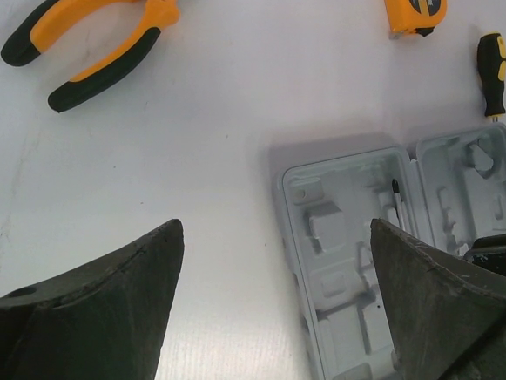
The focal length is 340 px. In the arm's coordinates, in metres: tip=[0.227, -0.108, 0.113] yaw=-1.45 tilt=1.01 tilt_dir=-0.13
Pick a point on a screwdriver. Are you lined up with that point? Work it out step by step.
Screwdriver: pixel (492, 50)
Where the gripper would land if it went straight down: (226, 224)
Error right in the image ≈ 0.258 m
Error up in the image ≈ 0.165 m
Image right, in the arm's axes = (cos(yaw), sin(yaw)) = (cos(-1.45), sin(-1.45)) = (0.121, -0.993)
Image up, in the arm's axes = (-sin(yaw), cos(yaw)) = (0.993, 0.121)
Move = error right × image right + error up × image up = 0.258 × (0.121, -0.993) + 0.165 × (0.993, 0.121) = (0.195, -0.236) m
Target = tip + move = (0.227, -0.108) + (0.195, -0.236) = (0.422, -0.344) m
Distance to move = √(0.195² + (-0.236)²) = 0.306 m
Lined up (within 0.02 m)? 0.306 ≥ 0.02, so no
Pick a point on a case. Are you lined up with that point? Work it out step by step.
Case: pixel (459, 182)
Where the gripper would land if it went straight down: (226, 224)
Error right in the image ≈ 0.217 m
Error up in the image ≈ 0.035 m
Image right, in the arm's axes = (cos(yaw), sin(yaw)) = (cos(-1.45), sin(-1.45)) = (0.121, -0.993)
Image up, in the arm's axes = (-sin(yaw), cos(yaw)) = (0.993, 0.121)
Move = error right × image right + error up × image up = 0.217 × (0.121, -0.993) + 0.035 × (0.993, 0.121) = (0.061, -0.211) m
Target = tip + move = (0.227, -0.108) + (0.061, -0.211) = (0.288, -0.319) m
Distance to move = √(0.061² + (-0.211)²) = 0.220 m
Lined up (within 0.02 m)? 0.220 ≥ 0.02, so no
